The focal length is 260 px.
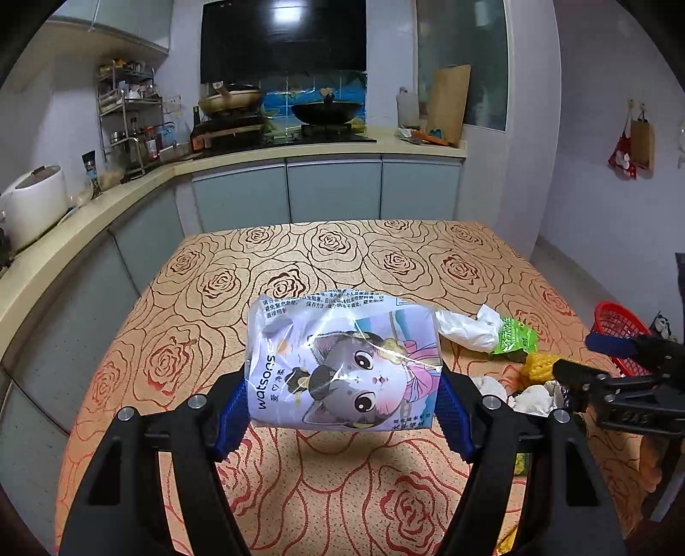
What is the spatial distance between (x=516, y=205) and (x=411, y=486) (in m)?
1.033

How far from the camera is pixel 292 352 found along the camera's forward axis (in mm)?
91

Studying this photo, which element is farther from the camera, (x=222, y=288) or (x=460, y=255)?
(x=460, y=255)

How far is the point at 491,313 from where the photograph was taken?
0.801 feet

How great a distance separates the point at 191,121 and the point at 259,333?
150.0 centimetres

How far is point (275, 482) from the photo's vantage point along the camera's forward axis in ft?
0.482

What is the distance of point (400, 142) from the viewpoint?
0.995m

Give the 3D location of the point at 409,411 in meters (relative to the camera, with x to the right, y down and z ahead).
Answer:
(0.025, 0.047, 0.087)

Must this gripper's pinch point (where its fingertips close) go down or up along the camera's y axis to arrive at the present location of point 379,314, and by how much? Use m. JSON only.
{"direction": "up", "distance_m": 0.023}

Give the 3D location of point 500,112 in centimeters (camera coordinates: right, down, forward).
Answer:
(57.3, -62.4, 67.5)

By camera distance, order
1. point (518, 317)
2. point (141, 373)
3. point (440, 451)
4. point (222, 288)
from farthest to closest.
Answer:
point (222, 288), point (518, 317), point (141, 373), point (440, 451)

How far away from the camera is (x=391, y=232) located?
0.470 meters

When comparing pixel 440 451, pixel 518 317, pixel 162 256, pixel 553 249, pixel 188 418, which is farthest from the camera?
pixel 553 249

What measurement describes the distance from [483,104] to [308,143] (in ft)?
2.363

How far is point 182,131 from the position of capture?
1004mm

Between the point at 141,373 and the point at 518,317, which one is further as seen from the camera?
the point at 518,317

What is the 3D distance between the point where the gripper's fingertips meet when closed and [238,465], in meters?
0.132

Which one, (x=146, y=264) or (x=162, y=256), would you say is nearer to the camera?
(x=146, y=264)

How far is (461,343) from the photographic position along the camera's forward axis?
0.228 m

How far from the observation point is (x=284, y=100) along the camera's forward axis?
44.68 inches

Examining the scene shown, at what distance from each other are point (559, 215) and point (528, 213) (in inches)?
53.86

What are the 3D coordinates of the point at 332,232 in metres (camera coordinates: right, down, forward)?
(-0.018, -0.094, 0.469)

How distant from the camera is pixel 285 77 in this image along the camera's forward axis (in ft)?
3.446

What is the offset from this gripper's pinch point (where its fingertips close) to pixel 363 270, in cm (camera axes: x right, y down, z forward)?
(3.0, -5.5, 23.6)

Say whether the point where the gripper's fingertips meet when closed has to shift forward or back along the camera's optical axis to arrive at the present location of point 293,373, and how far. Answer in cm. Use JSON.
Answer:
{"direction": "back", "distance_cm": 4.3}

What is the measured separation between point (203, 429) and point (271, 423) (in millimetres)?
29

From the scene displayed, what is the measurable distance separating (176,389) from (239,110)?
1.089m
